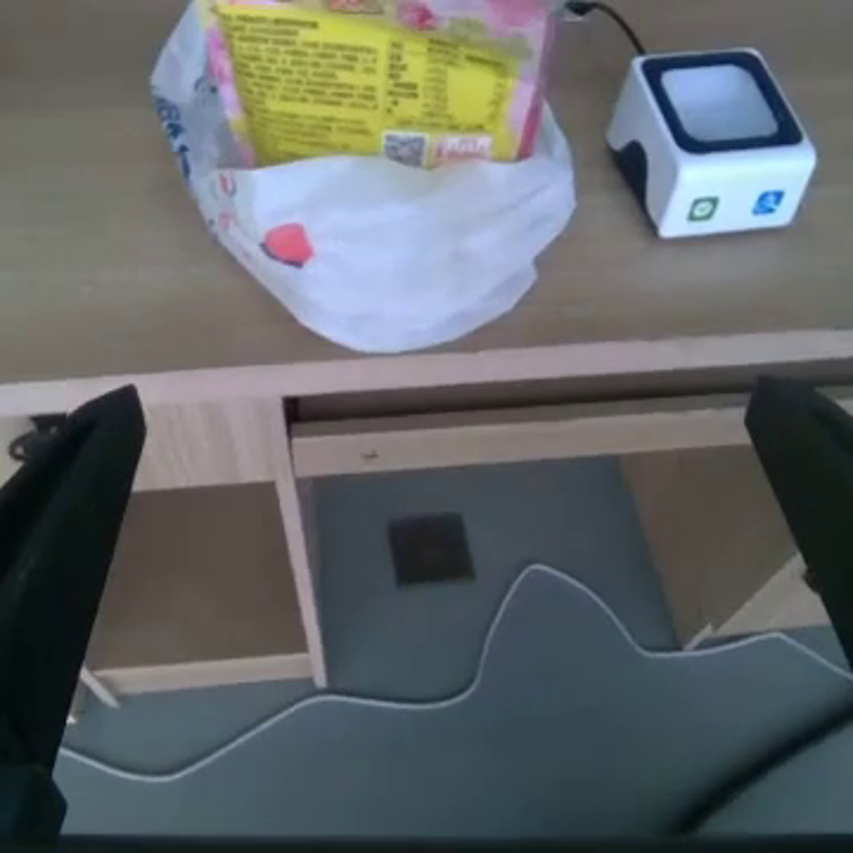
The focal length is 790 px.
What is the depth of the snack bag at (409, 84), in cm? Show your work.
True span ≈ 16.7 cm
Edge pixels: (216, 84), (541, 84)
Apparent span = 541 - 216 = 325 px
Distance from the camera = focal length × true span / apparent span = 790 × 16.7 / 325 = 40.6 cm
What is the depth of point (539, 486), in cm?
117.0
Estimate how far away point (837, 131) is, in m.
0.579
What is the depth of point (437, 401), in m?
0.546
